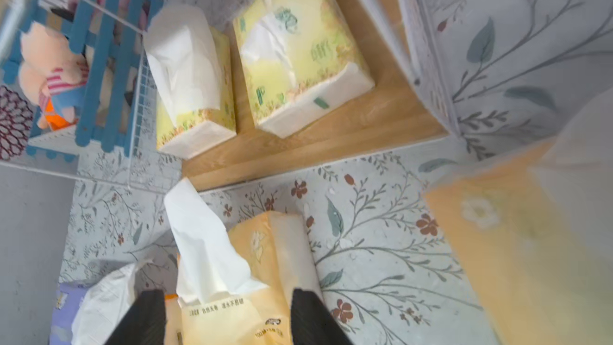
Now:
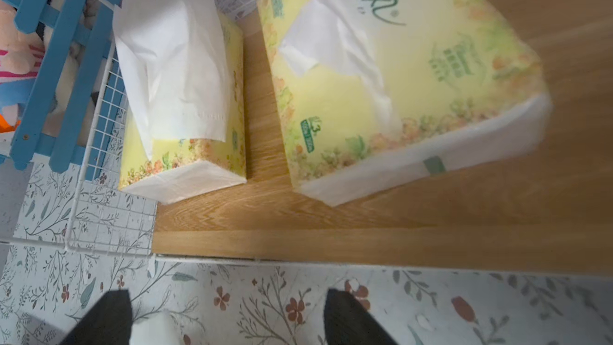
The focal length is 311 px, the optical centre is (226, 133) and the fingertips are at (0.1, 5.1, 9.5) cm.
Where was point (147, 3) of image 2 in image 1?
[165, 29]
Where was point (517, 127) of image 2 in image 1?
[350, 78]
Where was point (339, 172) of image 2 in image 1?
[274, 112]
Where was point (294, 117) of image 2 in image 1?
[253, 88]
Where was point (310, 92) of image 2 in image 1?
[258, 73]
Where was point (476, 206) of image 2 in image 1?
[350, 124]
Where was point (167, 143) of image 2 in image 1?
[185, 115]
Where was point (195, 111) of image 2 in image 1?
[200, 92]
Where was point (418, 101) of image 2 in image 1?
[305, 71]
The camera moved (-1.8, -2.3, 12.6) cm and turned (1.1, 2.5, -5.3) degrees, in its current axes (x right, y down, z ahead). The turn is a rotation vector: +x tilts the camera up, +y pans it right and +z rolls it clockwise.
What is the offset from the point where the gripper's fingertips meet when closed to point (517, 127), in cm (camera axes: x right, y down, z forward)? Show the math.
Match in image 1: (350, 78)
Lens distortion: small
Corrected for the turn = (350, 78) rotated by (-1.1, -2.5, 5.3) degrees = (338, 96)
Disparity in x = 338 − 517 = -179 px
Pixels from centre = 338 − 226 = 112 px
Depth = (focal length × move right − pixels from centre × move ahead) ÷ disparity = (311 × (-1.8) − 112 × 12.6) ÷ (-179) = (-559.8 − 1411.2) ÷ (-179) = -1971 ÷ (-179) = 11.0 cm
Right of the camera = (x − centre x) × depth ÷ focal length = (517 − 226) × 11.0 ÷ 311 = 10.3 cm
Down from the camera = (y − centre y) × depth ÷ focal length = (127 − 133) × 11.0 ÷ 311 = -0.2 cm
Offset = (right, down, depth) − fingertips = (10.3, -0.2, 11.0) − (0.1, 5.1, 9.5) = (10.2, -5.3, 1.5) cm
Between the fingers? no
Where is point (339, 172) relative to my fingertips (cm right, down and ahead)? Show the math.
Match in image 1: (274, 112)
Lens distortion: small
Corrected for the turn = (274, 112) rotated by (-1.1, -2.5, 5.3) degrees = (262, 122)
Disparity in x = 262 − 339 = -77 px
Pixels from centre = 262 − 226 = 36 px
Depth = (focal length × move right − pixels from centre × move ahead) ÷ disparity = (311 × (-1.8) − 36 × 12.6) ÷ (-77) = (-559.8 − 453.6) ÷ (-77) = -1013.4 ÷ (-77) = 13.2 cm
Right of the camera = (x − centre x) × depth ÷ focal length = (339 − 226) × 13.2 ÷ 311 = 4.8 cm
Down from the camera = (y − centre y) × depth ÷ focal length = (172 − 133) × 13.2 ÷ 311 = 1.7 cm
Offset = (right, down, depth) − fingertips = (4.8, 1.7, 13.2) − (0.1, 5.1, 9.5) = (4.7, -3.4, 3.7) cm
Between the fingers? no
